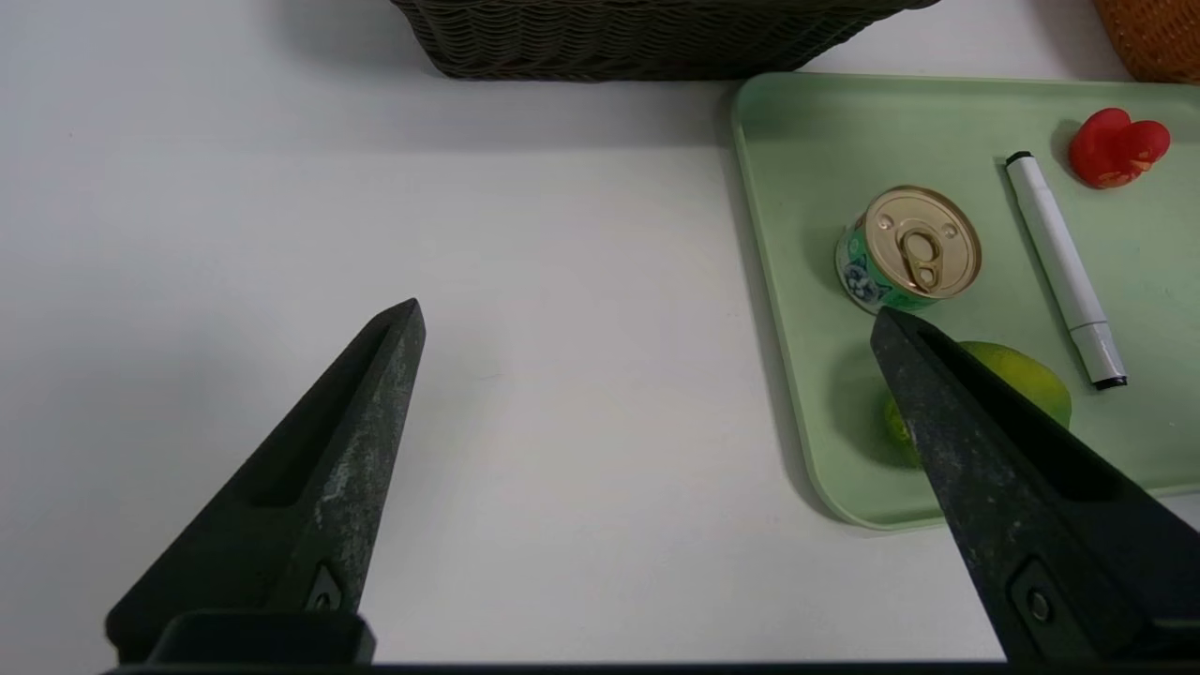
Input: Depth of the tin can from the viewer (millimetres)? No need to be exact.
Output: 306
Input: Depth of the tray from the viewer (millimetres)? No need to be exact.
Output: 372
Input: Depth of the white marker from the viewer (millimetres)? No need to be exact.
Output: 342
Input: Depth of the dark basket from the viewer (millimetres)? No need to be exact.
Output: 303
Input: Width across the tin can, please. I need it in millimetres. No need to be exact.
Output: 73
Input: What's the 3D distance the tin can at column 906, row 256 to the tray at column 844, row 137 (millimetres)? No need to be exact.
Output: 106
